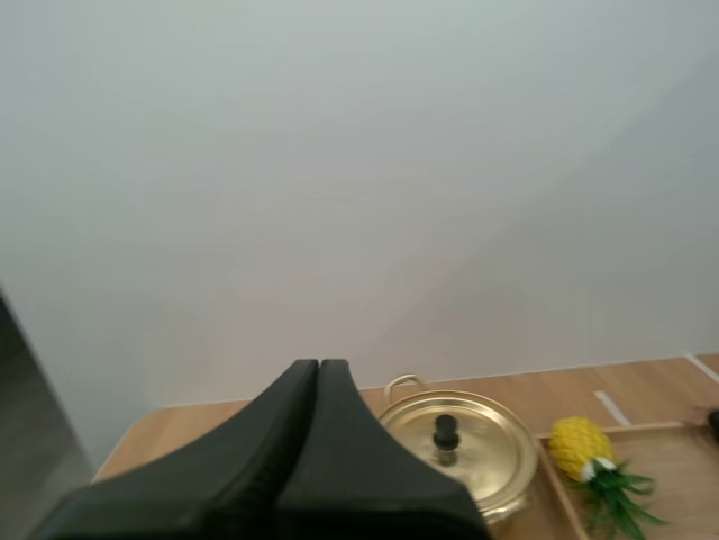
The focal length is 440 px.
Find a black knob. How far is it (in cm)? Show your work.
Position in the image: (445, 435)
Endpoints: (446, 414), (446, 449)
Apparent span = 449 - 414 = 35 px
True span ~ 3.3 cm
Distance from the camera = focal length * true span / apparent span = 440 * 3.3 / 35 = 41.5 cm
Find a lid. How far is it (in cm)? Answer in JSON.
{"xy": [467, 435], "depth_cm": 45.4}
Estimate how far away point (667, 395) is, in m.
0.574
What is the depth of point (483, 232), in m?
0.573
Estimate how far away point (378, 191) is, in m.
0.547
